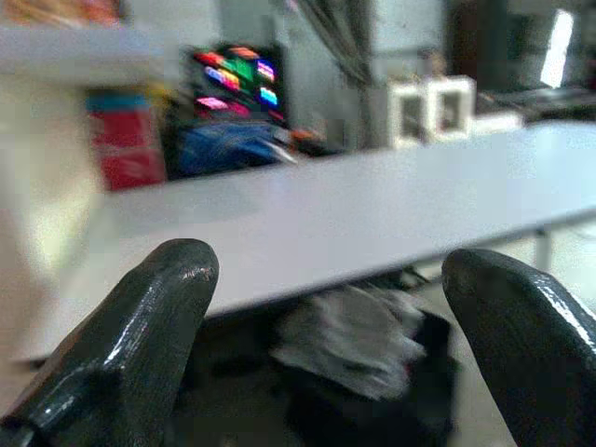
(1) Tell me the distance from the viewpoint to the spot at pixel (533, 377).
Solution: Close to 2.7 inches.
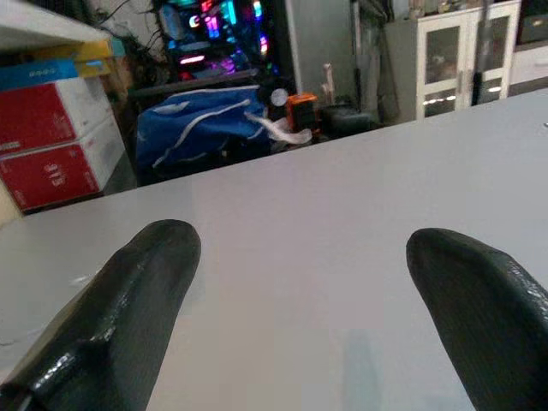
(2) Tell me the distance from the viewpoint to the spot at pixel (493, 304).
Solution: Close to 2.7 inches.
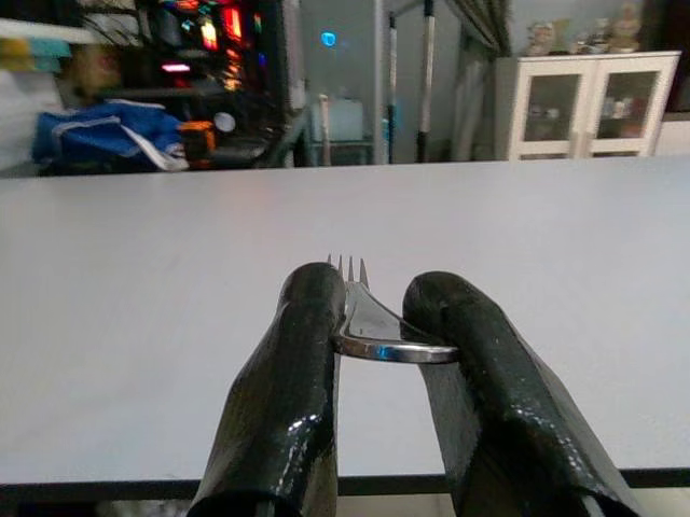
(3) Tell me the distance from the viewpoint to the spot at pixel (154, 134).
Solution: Close to 39.2 inches.
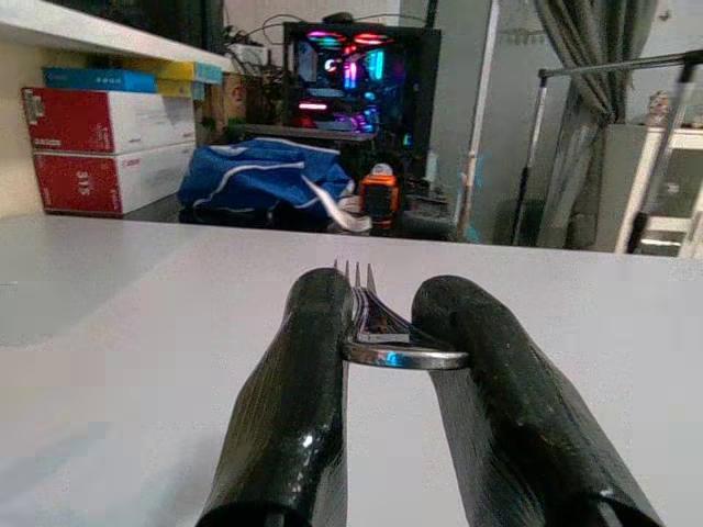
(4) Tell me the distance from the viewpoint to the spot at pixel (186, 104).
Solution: Close to 38.9 inches.
